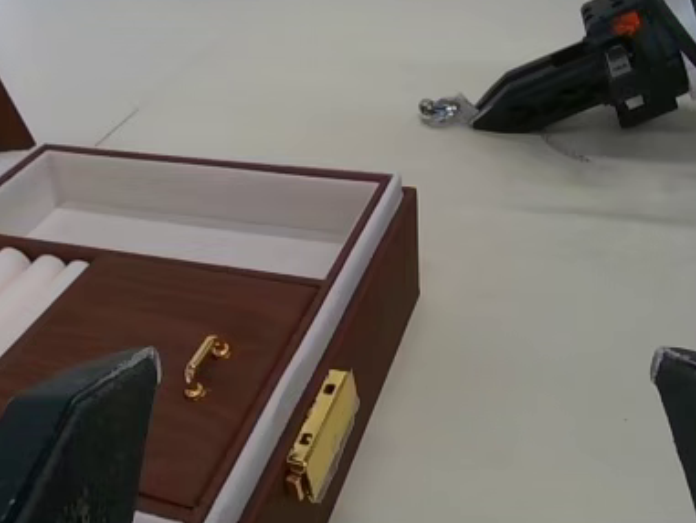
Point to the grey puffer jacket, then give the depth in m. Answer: Not in the image.
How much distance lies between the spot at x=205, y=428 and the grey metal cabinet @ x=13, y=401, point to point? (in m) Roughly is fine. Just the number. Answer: Not found.
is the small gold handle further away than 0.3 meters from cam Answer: No.
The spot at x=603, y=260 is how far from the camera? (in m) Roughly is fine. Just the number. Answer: 0.30
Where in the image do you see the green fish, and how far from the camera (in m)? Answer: Not in view.
